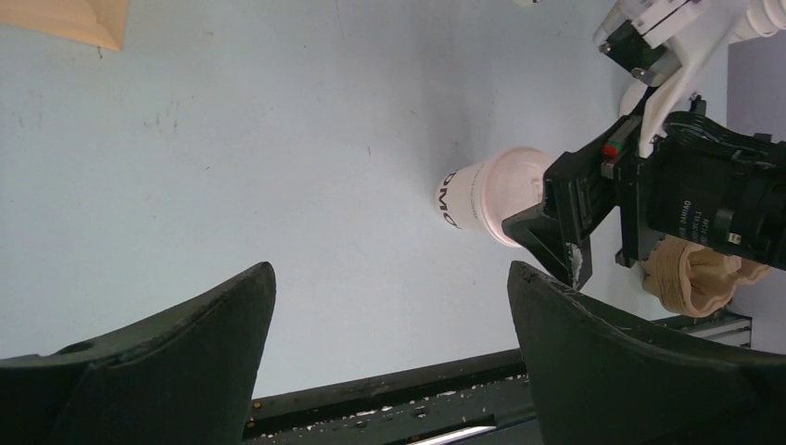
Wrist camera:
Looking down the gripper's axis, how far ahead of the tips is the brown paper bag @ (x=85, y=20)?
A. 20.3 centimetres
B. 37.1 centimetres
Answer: A
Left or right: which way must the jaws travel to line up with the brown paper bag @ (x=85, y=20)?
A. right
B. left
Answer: B
